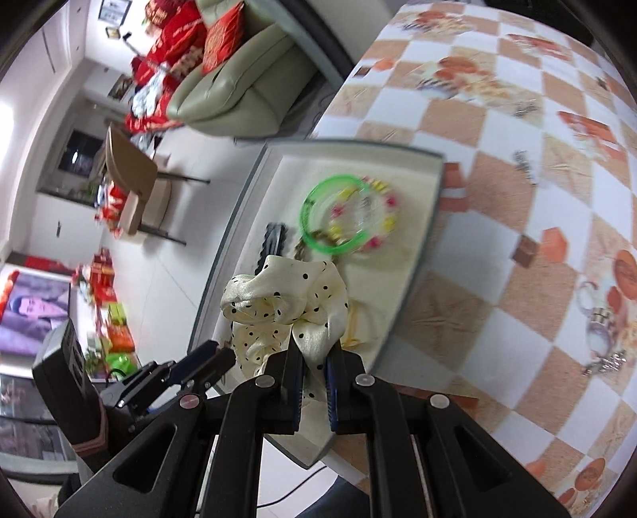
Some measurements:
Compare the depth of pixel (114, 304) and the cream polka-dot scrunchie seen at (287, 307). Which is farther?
pixel (114, 304)
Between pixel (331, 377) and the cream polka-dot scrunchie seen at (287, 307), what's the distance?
about 4.1 centimetres
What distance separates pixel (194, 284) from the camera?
about 135.3 centimetres
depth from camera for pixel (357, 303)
about 20.9 centimetres
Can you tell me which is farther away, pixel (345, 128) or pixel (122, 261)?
pixel (122, 261)
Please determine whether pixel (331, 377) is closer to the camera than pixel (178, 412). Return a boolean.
false
